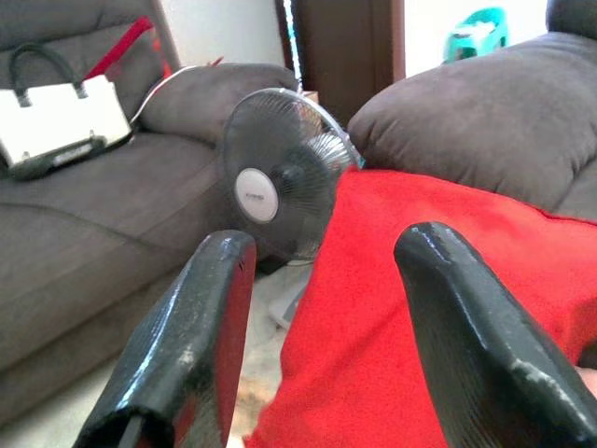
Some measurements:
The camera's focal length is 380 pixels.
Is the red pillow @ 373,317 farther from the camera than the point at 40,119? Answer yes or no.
no

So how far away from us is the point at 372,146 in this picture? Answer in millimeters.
Depth: 518 millimetres.

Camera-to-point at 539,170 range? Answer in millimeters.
432 millimetres or so.

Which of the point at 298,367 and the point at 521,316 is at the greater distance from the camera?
The point at 298,367 is the farther one.

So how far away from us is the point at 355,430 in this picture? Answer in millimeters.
Depth: 441 millimetres.

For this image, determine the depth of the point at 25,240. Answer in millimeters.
Depth: 666 millimetres.

